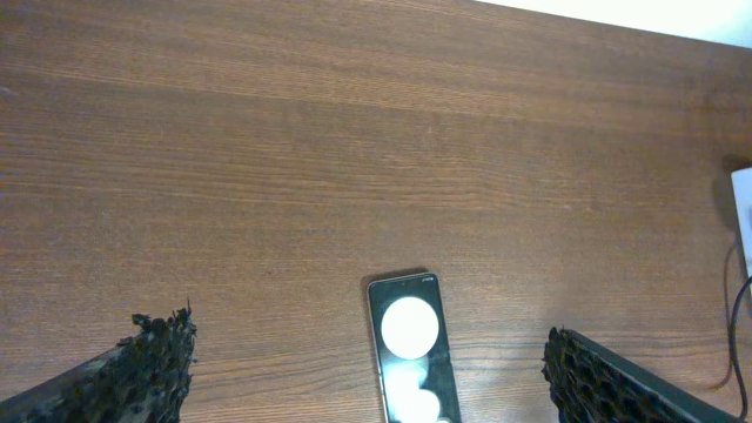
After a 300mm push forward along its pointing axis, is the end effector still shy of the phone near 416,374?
no
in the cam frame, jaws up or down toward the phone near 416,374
down
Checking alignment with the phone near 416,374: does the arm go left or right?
right
